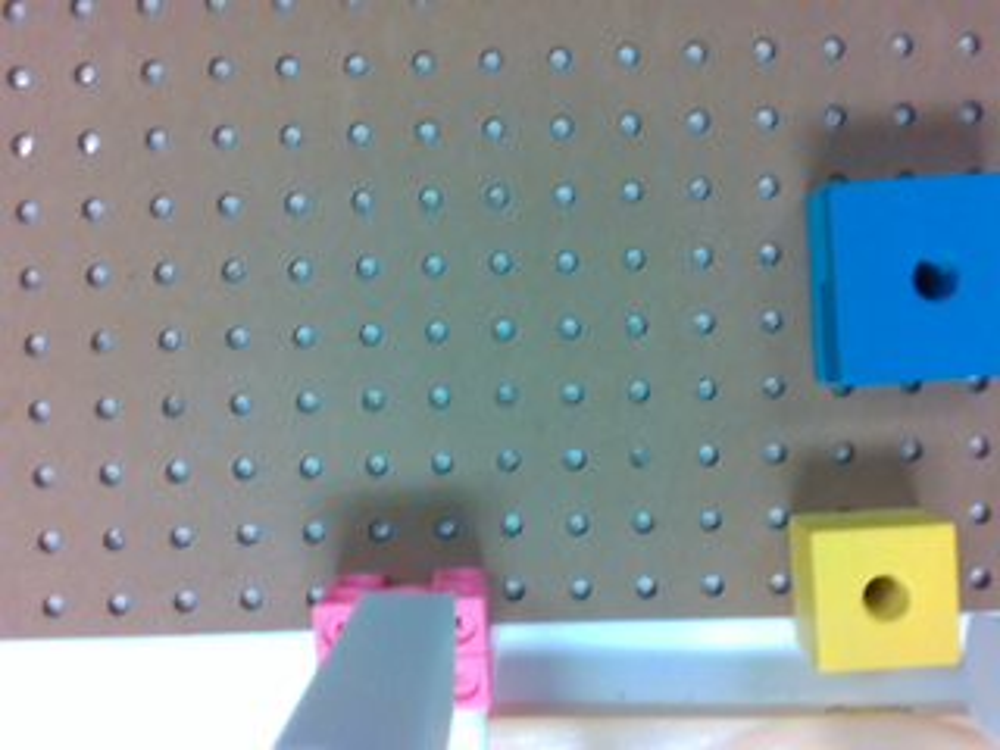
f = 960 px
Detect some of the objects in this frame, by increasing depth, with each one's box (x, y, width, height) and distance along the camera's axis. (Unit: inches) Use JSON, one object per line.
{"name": "blue block", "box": [806, 175, 194, 209], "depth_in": 13.0}
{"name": "pink toy brick", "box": [312, 569, 179, 140], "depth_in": 13.4}
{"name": "yellow cube block", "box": [791, 509, 168, 163], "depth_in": 13.9}

